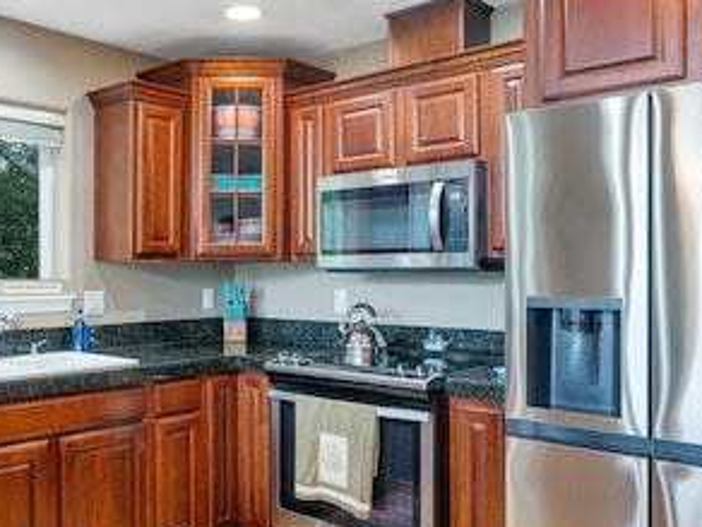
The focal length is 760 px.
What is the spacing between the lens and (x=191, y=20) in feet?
11.0

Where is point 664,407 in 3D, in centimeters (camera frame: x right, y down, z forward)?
(79, 37, 213)

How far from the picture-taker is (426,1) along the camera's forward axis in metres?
3.31

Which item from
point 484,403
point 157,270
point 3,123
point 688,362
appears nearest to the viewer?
point 688,362

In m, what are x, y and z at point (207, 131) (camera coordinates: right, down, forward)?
(-0.70, -0.64, 3.62)

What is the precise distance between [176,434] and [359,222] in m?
1.20

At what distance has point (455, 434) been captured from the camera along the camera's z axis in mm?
2794

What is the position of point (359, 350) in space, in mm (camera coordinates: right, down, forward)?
(19, 371, 3321)

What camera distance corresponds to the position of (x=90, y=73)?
11.7ft

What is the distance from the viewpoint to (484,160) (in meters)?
3.08

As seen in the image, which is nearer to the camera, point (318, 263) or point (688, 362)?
point (688, 362)

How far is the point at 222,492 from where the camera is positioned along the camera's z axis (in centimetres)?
340

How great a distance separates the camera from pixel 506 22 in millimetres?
3441

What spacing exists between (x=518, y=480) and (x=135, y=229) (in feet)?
6.50

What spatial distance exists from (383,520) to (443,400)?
52cm

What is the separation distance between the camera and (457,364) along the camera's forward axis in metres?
3.18

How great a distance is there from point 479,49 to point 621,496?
1.70 metres

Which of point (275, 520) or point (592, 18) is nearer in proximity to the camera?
point (592, 18)

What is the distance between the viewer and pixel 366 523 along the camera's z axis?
9.63ft

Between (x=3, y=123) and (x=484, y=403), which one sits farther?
(x=3, y=123)

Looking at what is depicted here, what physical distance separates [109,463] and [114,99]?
1.68m

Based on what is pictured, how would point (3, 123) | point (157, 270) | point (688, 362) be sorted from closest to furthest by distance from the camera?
point (688, 362), point (3, 123), point (157, 270)

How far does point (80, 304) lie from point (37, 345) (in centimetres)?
32
